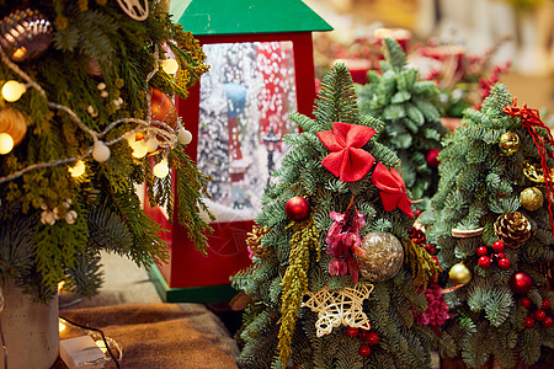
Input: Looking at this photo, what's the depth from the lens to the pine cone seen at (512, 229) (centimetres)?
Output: 125.7 centimetres.
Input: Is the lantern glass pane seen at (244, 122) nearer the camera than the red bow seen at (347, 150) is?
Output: no
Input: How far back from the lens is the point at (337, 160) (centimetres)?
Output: Depth: 116.9 centimetres.
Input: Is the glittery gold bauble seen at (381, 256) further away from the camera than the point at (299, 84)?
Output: no
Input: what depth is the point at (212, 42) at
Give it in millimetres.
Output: 1320 millimetres, roughly.
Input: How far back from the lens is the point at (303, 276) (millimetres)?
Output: Approximately 1154 millimetres.
